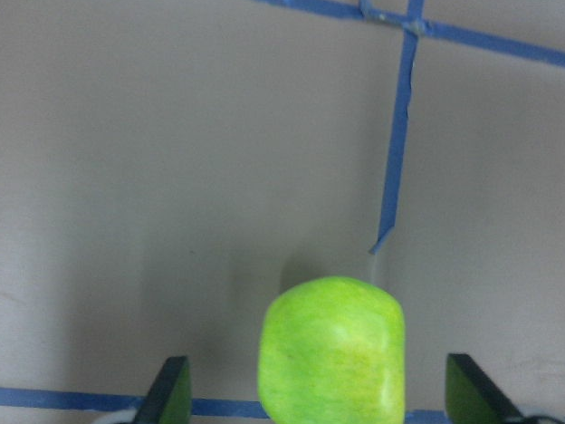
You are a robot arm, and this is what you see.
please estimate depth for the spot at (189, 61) 238 millimetres.
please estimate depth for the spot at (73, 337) 234 millimetres.
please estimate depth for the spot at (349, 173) 255 millimetres.
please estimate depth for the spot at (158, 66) 236 millimetres.
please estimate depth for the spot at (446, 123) 264 millimetres.
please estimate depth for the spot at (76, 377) 235 millimetres.
